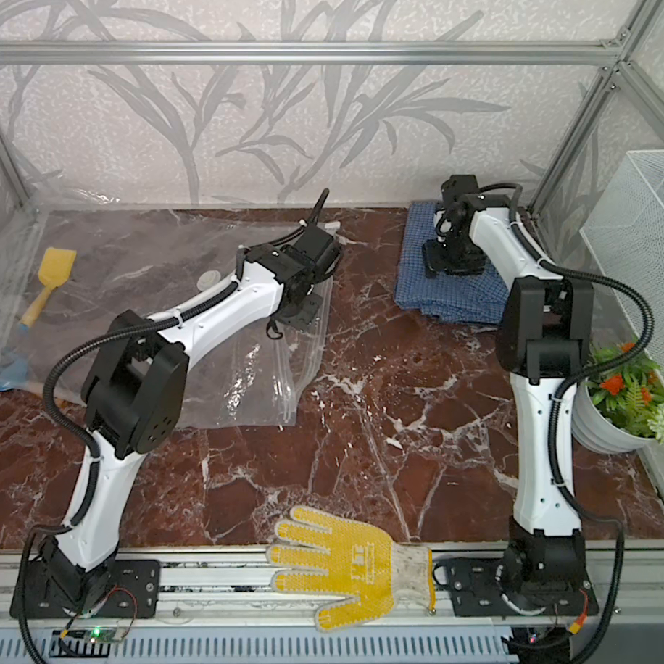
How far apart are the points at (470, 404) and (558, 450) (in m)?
0.278
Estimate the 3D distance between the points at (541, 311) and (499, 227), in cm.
16.5
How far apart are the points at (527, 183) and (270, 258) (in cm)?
81.2
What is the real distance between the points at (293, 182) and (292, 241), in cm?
48.2
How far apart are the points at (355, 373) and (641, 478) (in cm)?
47.6
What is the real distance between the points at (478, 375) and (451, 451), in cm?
15.8
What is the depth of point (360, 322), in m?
1.038
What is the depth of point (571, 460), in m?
0.663
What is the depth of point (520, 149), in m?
1.147
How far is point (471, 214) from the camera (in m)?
0.820
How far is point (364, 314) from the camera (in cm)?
105.1
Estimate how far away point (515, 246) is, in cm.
73.1
